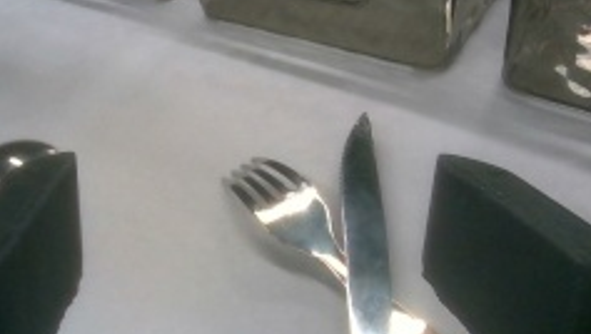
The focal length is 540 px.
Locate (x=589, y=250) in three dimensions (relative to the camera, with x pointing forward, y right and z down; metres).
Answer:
(0.076, 0.037, 0.010)

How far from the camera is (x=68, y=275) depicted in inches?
3.43

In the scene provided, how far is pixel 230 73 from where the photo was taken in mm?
286

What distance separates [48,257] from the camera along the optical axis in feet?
0.255

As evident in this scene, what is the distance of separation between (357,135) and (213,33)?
130mm

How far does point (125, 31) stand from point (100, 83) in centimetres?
4.9

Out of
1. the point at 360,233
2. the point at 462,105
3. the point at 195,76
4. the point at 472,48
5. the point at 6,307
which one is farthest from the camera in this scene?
the point at 195,76

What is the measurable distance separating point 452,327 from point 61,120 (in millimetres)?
220

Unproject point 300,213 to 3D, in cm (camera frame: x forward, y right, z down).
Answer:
(20.7, 0.1, 1.7)

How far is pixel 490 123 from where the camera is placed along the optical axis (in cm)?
23.5

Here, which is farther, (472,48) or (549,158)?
(472,48)

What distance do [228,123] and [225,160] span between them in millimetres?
24

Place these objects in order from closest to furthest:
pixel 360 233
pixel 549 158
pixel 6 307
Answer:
pixel 6 307 → pixel 360 233 → pixel 549 158

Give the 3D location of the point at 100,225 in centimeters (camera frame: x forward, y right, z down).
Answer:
(23.4, -8.7, 2.7)

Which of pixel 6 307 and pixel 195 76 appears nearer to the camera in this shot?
pixel 6 307

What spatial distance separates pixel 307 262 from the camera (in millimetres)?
207

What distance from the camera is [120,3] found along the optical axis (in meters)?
0.353

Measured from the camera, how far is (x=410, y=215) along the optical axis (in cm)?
21.4

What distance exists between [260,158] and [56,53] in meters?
0.179

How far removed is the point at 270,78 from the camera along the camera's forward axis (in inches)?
10.92

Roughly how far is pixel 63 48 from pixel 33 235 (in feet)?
0.978

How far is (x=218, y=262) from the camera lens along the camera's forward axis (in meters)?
0.213

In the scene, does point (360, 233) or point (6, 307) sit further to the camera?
point (360, 233)
